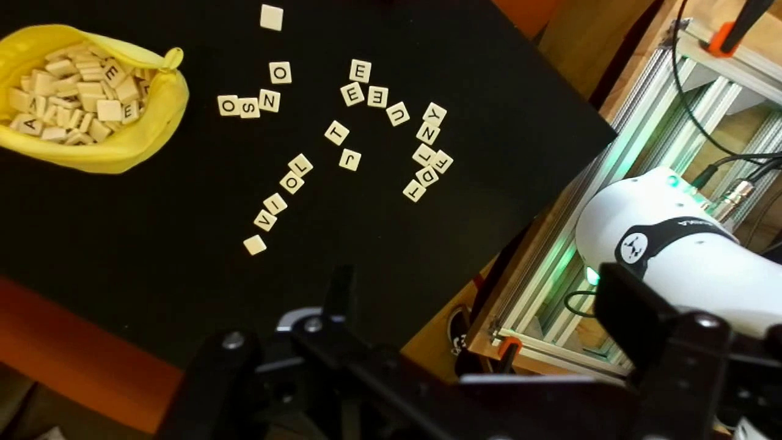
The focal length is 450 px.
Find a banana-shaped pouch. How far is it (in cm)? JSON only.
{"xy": [165, 113], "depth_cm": 40.7}
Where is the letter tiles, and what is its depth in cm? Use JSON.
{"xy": [336, 132], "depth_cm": 44.7}
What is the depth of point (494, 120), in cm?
44.9
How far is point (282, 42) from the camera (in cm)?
41.6
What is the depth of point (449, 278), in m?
0.518
